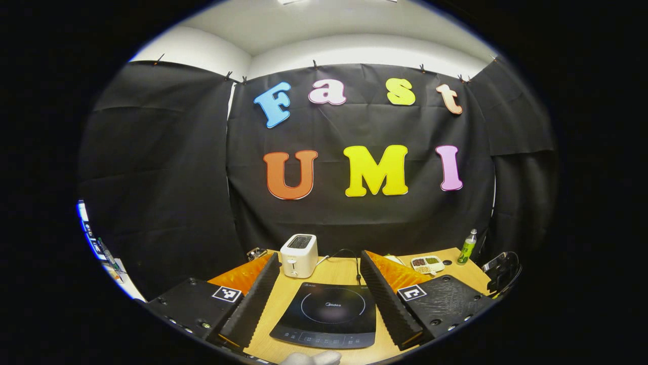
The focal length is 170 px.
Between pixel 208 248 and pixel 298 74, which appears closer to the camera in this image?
pixel 208 248

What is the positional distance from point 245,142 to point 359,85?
0.792 m

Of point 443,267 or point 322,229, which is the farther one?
point 322,229

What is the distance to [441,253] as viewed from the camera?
59.6 cm

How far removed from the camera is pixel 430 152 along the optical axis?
0.735 metres

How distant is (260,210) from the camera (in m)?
0.860

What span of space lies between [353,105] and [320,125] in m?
0.233

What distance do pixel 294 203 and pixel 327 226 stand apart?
22.8 cm

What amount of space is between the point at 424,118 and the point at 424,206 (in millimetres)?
566

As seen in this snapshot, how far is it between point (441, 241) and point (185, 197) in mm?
1447

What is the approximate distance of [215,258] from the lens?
0.692 m

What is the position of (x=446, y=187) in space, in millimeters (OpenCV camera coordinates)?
(688, 16, 707)

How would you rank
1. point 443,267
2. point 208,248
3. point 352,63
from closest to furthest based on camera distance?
point 443,267
point 208,248
point 352,63

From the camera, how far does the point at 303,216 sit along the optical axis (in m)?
0.841

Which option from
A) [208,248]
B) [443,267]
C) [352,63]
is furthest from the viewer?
[352,63]

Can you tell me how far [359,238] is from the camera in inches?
31.71

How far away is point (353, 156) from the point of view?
80.1cm

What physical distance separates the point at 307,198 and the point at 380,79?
943 mm

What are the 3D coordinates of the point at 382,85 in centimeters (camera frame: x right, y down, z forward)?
(36.9, -68.6, 76.0)

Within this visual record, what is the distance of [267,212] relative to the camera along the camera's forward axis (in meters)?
0.858

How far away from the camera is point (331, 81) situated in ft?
2.609

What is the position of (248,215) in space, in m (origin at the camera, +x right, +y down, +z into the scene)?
(-0.444, 0.207, 0.884)
